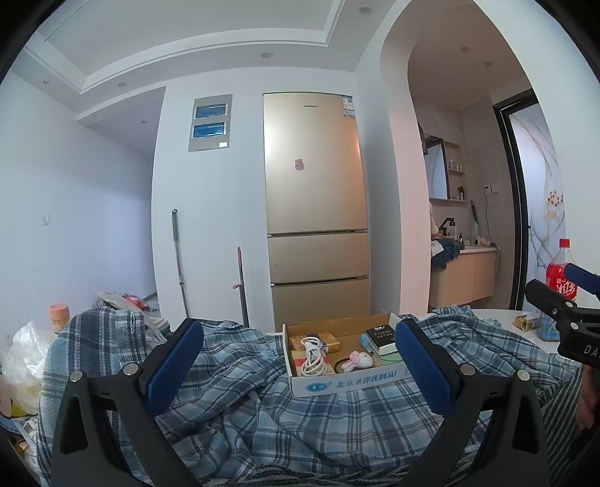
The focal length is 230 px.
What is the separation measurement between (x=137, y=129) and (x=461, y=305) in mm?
3904

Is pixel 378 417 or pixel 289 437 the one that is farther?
pixel 378 417

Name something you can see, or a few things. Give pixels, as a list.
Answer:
- white round tabletop (503, 314)

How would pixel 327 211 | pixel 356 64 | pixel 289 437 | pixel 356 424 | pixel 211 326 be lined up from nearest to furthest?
pixel 289 437
pixel 356 424
pixel 211 326
pixel 327 211
pixel 356 64

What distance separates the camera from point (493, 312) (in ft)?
1.496

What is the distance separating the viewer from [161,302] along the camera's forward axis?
1.547m

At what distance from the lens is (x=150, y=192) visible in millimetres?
3083

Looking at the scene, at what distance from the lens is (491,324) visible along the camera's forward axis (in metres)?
0.337

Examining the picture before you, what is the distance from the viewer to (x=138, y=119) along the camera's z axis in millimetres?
1844

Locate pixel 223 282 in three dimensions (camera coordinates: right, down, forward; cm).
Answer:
(-55.0, 21.3, 159.7)

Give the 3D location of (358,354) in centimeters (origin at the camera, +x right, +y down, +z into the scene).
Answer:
(9.5, 16.6, 34.2)

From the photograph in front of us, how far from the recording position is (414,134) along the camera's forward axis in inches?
48.51

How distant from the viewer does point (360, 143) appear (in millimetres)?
1678

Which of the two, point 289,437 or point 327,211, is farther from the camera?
point 327,211

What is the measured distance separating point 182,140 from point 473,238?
2.612 m

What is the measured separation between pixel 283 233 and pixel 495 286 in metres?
1.828

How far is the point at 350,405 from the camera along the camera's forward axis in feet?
0.819

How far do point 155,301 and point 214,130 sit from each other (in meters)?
2.722
